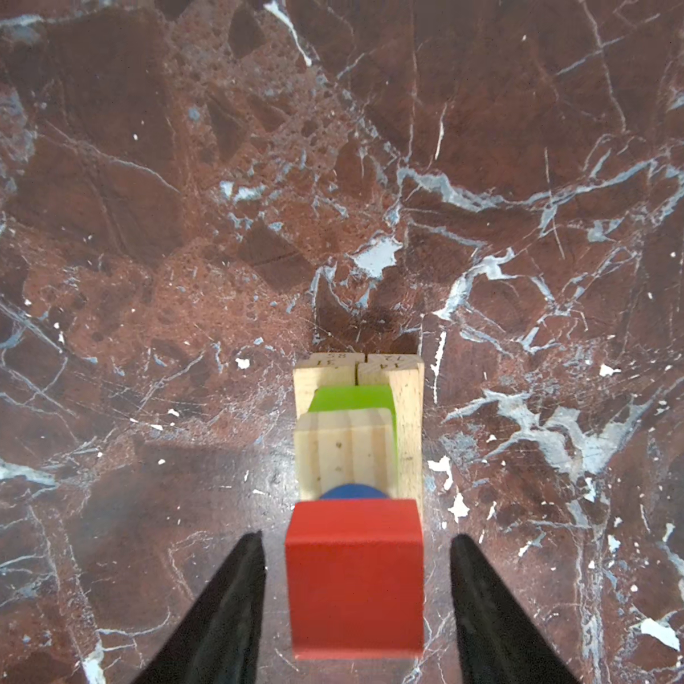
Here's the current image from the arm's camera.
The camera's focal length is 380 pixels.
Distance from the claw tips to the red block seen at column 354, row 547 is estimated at 1.5 cm.
